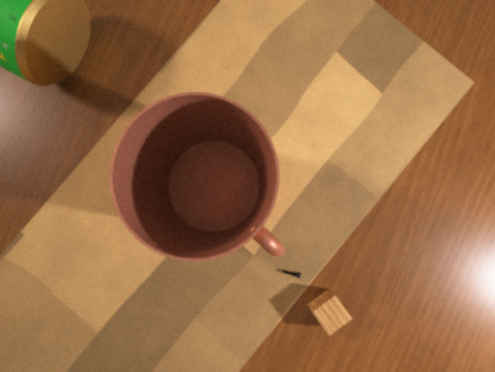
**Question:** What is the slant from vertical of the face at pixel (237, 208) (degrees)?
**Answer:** 90 deg

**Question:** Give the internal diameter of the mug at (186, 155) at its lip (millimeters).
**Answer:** 96 mm

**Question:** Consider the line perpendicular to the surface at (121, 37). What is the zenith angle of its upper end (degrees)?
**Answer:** 0 deg

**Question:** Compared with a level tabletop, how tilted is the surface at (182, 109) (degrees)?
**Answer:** 89 deg

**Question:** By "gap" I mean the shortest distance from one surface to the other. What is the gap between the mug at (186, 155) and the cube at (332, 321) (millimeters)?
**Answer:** 71 mm

